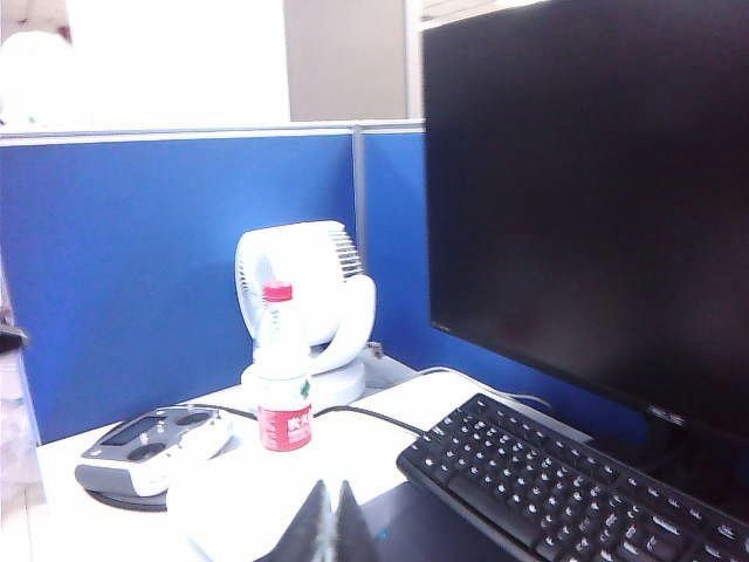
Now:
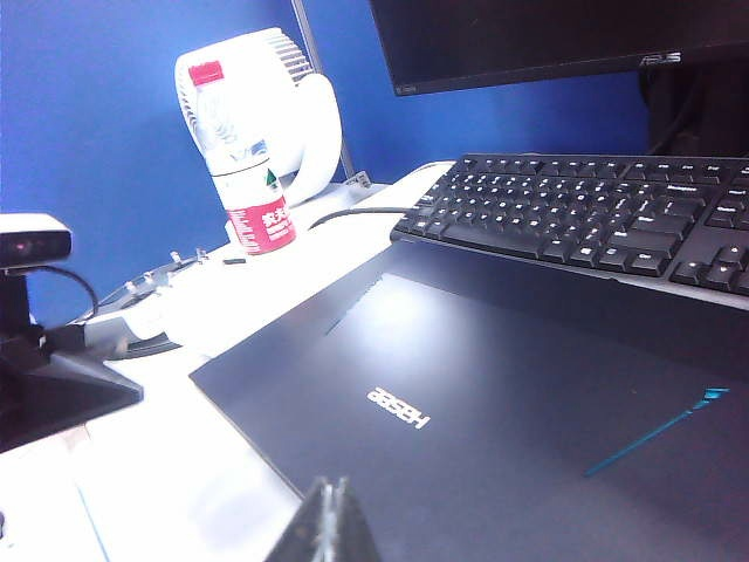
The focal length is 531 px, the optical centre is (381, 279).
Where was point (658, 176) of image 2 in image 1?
[646, 501]
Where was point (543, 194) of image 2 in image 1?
[544, 478]
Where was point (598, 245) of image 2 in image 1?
[586, 559]
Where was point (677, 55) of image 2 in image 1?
[678, 420]
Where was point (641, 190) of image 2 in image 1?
[630, 511]
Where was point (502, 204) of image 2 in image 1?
[506, 471]
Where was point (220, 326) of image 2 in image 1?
[224, 526]
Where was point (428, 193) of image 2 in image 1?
[440, 426]
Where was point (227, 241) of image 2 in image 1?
[238, 383]
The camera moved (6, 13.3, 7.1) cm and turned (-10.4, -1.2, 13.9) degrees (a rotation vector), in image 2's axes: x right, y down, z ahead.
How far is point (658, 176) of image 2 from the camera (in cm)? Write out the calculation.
Same point in image 1: (646, 501)
Lens distortion: small
Without the rotation = (646, 501) rotated by (10.4, 1.2, -13.9) degrees = (680, 330)
Parallax in y = 330 - 176 = 154 px
Pixels from centre = 330 - 279 = 51 px
Depth = (focal length * move down - pixels from centre * move ahead) / parallax = (531 * 13.3 - 51 * 7.1) / 154 = (7062.3 - 362.1) / 154 = 6700.2 / 154 = 43.5 cm
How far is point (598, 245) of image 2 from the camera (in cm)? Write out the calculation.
Same point in image 1: (586, 559)
Lens distortion: small
Without the rotation = (586, 559) rotated by (10.4, 1.2, -13.9) degrees = (632, 394)
Parallax in y = 394 - 245 = 149 px
Pixels from centre = 394 - 279 = 115 px
Depth = (focal length * move down - pixels from centre * move ahead) / parallax = (531 * 13.3 - 115 * 7.1) / 149 = (7062.3 - 816.5) / 149 = 6245.8 / 149 = 41.9 cm
